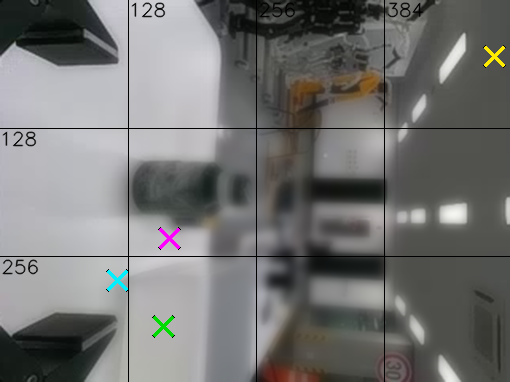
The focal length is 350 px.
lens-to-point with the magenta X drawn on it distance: 50.2 centimetres
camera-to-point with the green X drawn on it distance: 39.6 centimetres
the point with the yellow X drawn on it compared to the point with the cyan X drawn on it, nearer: The point with the cyan X drawn on it
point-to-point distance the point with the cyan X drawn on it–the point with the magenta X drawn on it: 12.0 centimetres
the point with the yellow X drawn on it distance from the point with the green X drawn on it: 460.3 centimetres
